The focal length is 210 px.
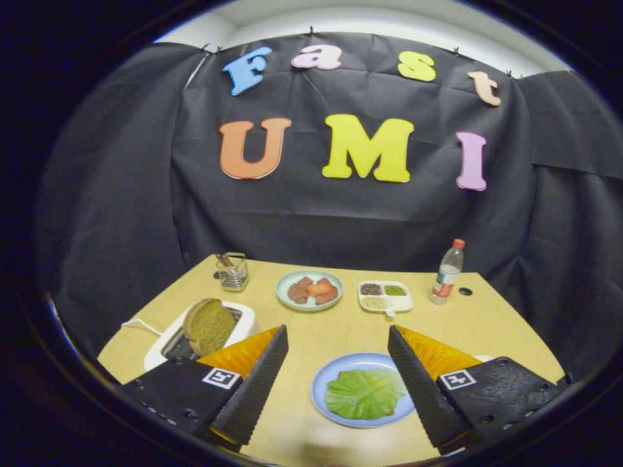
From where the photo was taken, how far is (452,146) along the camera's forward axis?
671mm

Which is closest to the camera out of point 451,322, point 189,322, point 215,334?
point 189,322

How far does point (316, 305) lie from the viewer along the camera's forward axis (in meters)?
0.556

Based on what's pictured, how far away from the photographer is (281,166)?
0.805 metres

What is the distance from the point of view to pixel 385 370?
0.297 meters

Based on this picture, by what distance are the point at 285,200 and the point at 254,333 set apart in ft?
2.134

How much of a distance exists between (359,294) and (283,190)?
53.8cm

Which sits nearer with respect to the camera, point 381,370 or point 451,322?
point 381,370

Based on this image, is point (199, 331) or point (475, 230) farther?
point (475, 230)

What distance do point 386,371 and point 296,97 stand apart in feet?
3.539

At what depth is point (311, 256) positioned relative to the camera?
2.925 ft

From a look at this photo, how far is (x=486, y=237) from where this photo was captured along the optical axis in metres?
0.746

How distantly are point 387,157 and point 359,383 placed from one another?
844 mm

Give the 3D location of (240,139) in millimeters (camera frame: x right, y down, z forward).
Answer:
(-322, -454, 775)

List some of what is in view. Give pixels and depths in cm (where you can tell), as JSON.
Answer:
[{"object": "orange cap", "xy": [459, 243], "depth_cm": 46.7}, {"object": "white cord", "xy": [137, 324]}, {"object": "wooden table", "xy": [328, 331], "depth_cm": 45.4}, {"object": "blue plate", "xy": [328, 376], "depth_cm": 30.2}, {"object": "white toaster", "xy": [244, 324], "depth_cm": 26.8}, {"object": "green leaf", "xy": [365, 392], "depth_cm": 24.4}]

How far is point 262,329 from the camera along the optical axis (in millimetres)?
450

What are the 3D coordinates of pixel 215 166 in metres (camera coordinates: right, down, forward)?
(-0.436, -0.333, 0.805)

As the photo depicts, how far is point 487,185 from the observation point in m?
0.677
